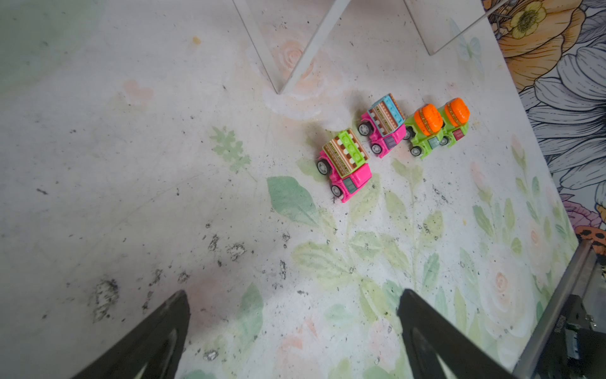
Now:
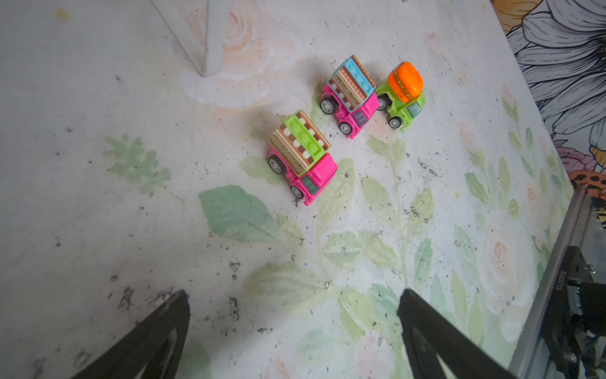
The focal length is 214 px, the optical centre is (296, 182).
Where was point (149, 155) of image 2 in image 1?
[237, 144]
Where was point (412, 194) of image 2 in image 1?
[425, 213]
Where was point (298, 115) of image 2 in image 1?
[348, 131]
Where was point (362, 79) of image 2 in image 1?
[396, 112]
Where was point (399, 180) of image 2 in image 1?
[415, 199]
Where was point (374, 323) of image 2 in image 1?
[386, 313]
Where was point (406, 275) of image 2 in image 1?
[416, 280]
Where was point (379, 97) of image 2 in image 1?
[406, 128]
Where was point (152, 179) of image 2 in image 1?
[238, 161]
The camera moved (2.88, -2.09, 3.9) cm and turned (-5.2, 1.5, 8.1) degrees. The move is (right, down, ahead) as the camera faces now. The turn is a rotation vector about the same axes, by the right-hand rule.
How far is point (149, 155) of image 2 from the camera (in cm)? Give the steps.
Same point in image 1: (237, 144)
Lens distortion: small
With the camera's turn undone = (237, 144) rotated by (5.2, -1.5, -8.1) degrees = (223, 133)
Shift in x = 223 − 149 = 74 px
Pixels from centre = 223 − 296 = -73 px
Depth = (focal length × move right − pixels from centre × move ahead) ÷ shift = (214 × 2.88 − (-73) × 3.9) ÷ 74 = (616.32 − (-284.7)) ÷ 74 = 901.02 ÷ 74 = 12.2 cm
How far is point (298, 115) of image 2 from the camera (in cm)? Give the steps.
Same point in image 1: (348, 131)
Lens distortion: small
With the camera's turn undone = (348, 131) rotated by (5.2, -1.5, -8.1) degrees = (334, 104)
Shift in x = 334 − 298 = 36 px
Pixels from centre = 334 − 296 = 38 px
Depth = (focal length × move right − pixels from centre × move ahead) ÷ shift = (214 × 2.88 − 38 × 3.9) ÷ 36 = (616.32 − 148.2) ÷ 36 = 468.12 ÷ 36 = 13.0 cm
